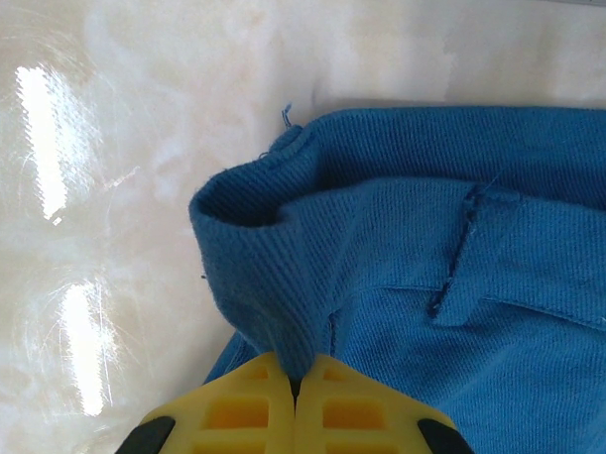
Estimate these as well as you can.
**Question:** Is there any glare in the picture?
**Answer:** Yes, bright reflections on the left.

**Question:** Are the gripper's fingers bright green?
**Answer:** No, they're yellow.

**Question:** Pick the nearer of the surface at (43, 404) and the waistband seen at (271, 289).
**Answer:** waistband seen at (271, 289)

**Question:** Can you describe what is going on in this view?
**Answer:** A gripper with two yellow fingers is at a folded edge of a blue garment, which has a stitched loop on it. The garment lies on a shiny, pale surface.

